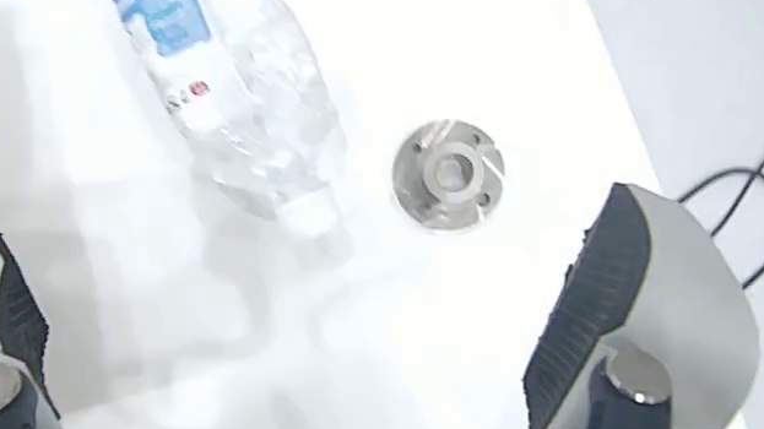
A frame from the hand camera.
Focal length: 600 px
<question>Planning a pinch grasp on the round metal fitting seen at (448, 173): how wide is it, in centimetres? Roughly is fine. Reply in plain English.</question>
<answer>Width-wise, the round metal fitting seen at (448, 173) comes in at 6 cm.</answer>
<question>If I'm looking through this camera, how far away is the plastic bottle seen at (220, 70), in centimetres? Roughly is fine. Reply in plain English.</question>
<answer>The depth of the plastic bottle seen at (220, 70) is 27 cm.</answer>
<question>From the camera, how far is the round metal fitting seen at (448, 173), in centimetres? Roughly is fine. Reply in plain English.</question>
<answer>The distance from the camera to the round metal fitting seen at (448, 173) is 31 cm.</answer>
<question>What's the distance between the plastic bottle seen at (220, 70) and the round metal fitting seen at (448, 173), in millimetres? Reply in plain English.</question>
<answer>The distance separating the plastic bottle seen at (220, 70) and the round metal fitting seen at (448, 173) is roughly 126 mm.</answer>
